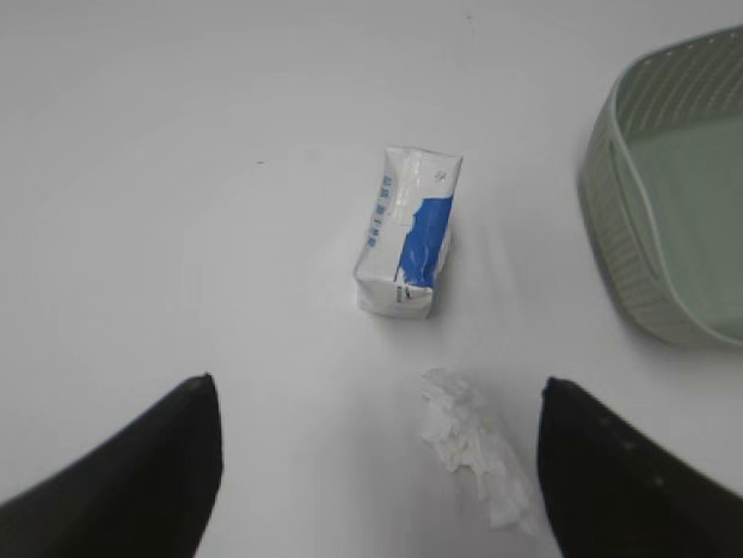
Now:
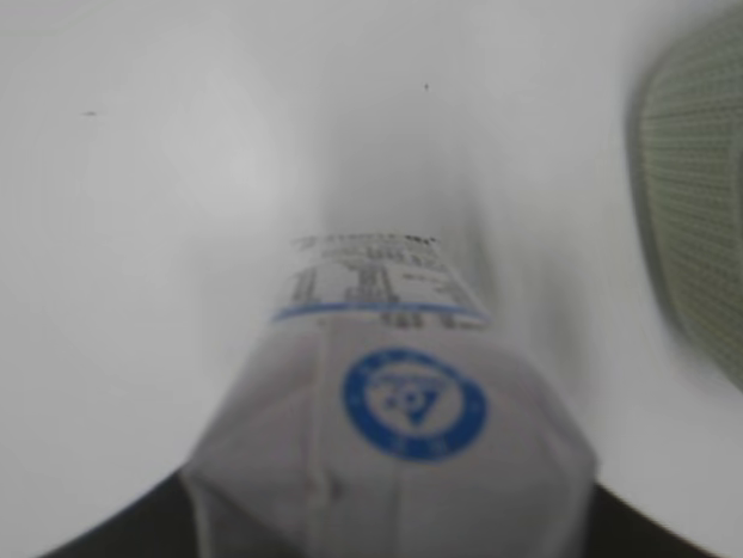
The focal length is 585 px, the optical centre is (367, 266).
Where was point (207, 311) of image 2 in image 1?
[307, 280]
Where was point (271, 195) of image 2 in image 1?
[357, 212]
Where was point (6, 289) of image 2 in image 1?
[190, 255]
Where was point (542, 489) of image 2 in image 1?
on the gripper
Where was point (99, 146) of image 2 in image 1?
[263, 178]
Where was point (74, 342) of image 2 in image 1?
[222, 292]
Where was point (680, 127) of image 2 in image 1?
[593, 157]
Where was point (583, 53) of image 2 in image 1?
[550, 145]
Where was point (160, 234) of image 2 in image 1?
[288, 230]
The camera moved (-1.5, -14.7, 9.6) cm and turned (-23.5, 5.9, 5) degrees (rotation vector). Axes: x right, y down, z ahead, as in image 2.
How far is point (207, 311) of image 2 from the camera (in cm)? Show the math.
Same point in image 1: (307, 280)
Lens distortion: small
With the camera's turn undone = (307, 280) rotated by (23.5, -5.9, -5) degrees = (228, 35)
Parallax in y = 35 - 311 = -276 px
Pixels from centre = 35 - 266 = -231 px
Depth = (focal length × move down - pixels from centre × move ahead) / parallax = (585 × (-14.7) - (-231) × 9.6) / (-276) = (-8599.5 - (-2217.6)) / (-276) = -6381.9 / (-276) = 23.1 cm
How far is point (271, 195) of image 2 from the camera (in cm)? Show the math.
Same point in image 1: (357, 212)
Lens distortion: small
With the camera's turn undone = (357, 212) rotated by (23.5, -5.9, -5) degrees = (273, -53)
Parallax in y = -53 - 195 = -248 px
Pixels from centre = -53 - 266 = -319 px
Depth = (focal length × move down - pixels from centre × move ahead) / parallax = (585 × (-14.7) - (-319) × 9.6) / (-248) = (-8599.5 - (-3062.4)) / (-248) = -5537.1 / (-248) = 22.3 cm
